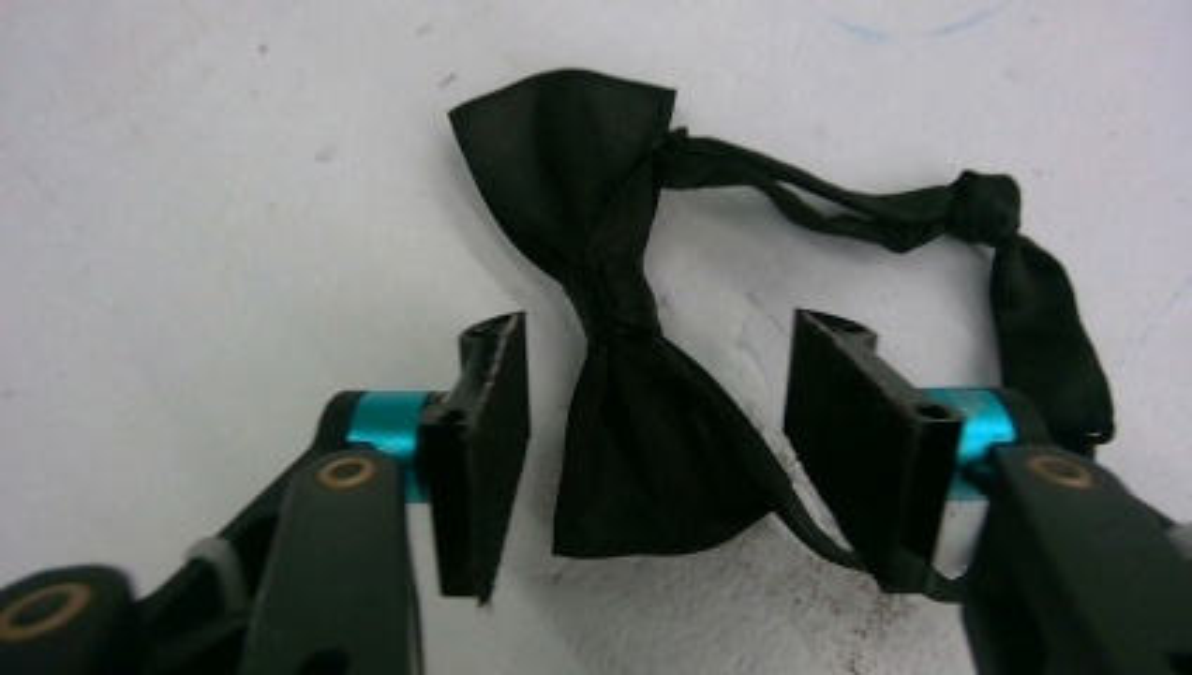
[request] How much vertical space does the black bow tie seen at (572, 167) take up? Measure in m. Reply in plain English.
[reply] As it sits, the black bow tie seen at (572, 167) is 0.015 metres tall.
